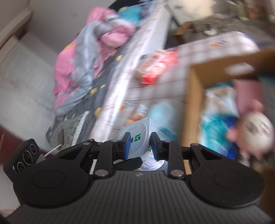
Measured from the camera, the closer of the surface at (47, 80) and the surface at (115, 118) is the surface at (115, 118).
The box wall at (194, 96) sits 0.300 metres from the camera.
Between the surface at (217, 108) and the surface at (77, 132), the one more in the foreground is the surface at (217, 108).
